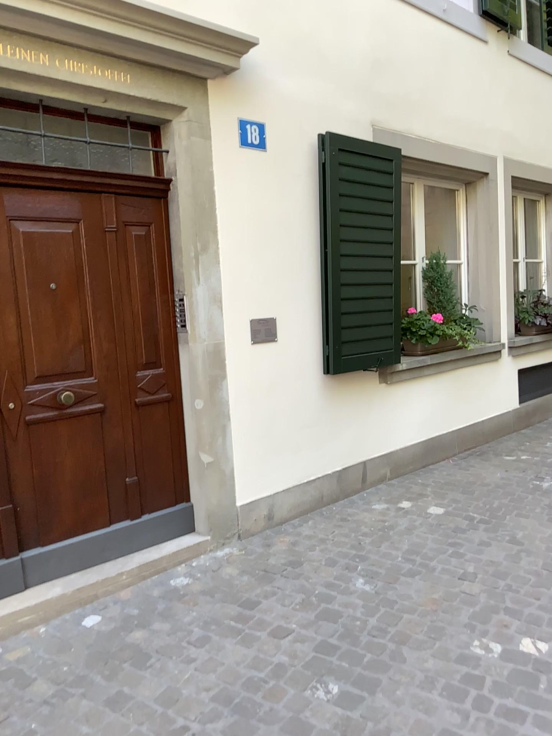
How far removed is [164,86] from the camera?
311 centimetres

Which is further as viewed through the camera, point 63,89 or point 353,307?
point 353,307

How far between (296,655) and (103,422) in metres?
1.49

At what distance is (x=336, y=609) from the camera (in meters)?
2.75

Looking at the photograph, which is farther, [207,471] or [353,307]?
[353,307]

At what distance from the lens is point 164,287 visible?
3.38 meters

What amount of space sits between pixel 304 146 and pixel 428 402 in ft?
7.33

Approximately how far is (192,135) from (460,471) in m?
3.05

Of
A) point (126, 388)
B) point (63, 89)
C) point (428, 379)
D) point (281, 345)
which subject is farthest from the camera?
point (428, 379)

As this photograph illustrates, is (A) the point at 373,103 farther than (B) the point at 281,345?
Yes

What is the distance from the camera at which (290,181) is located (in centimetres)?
374

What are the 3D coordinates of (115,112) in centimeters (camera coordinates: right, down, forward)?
(-81, -127, 307)

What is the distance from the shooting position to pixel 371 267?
4.14 metres

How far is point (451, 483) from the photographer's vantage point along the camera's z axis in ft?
14.3

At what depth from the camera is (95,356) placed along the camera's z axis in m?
3.12

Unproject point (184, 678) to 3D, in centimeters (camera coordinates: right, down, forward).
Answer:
(-35, 118, 231)

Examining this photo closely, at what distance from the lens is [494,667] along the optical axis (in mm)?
2324

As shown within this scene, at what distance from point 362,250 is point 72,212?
1.91 metres

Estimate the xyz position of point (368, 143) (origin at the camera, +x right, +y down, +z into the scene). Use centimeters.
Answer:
(60, -147, 405)

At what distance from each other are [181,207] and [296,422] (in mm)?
1490

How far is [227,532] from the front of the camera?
352 cm

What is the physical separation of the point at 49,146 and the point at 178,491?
1912mm

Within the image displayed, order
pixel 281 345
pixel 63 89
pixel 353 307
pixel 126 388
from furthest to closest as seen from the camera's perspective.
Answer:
pixel 353 307 > pixel 281 345 > pixel 126 388 > pixel 63 89
